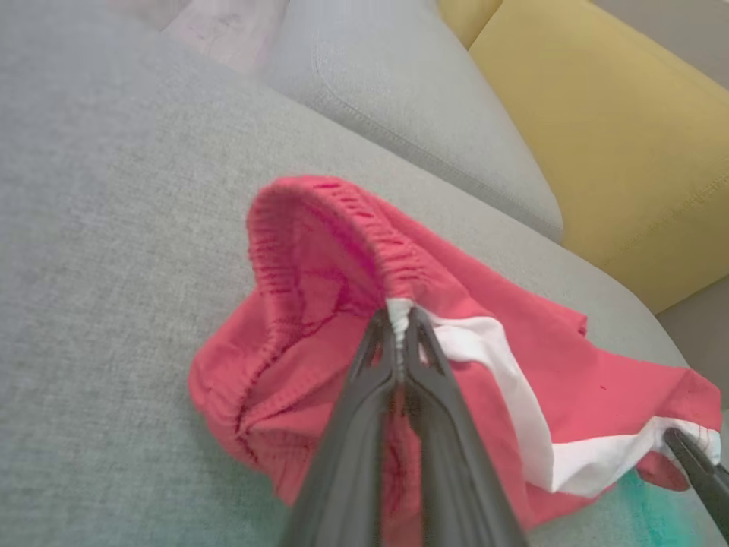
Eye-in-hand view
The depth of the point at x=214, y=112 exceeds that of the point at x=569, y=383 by 37 millimetres.
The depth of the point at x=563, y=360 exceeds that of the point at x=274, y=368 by 89 millimetres.
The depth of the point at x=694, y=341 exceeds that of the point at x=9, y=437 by 614 millimetres.
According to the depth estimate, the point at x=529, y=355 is 195 millimetres from the camera.
